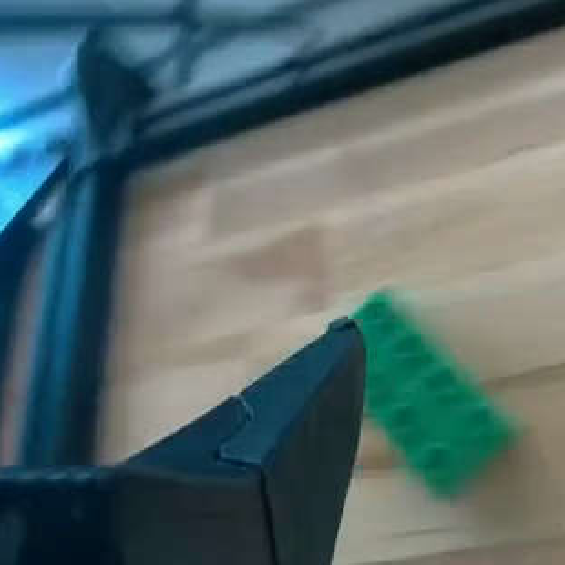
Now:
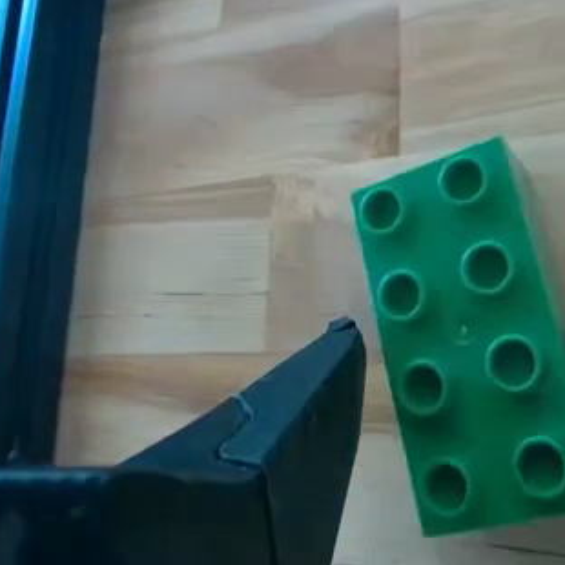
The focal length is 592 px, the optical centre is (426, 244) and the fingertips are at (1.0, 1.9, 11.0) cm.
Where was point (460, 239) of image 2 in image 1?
[383, 340]
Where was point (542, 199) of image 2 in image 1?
[430, 317]
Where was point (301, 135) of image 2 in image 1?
[260, 305]
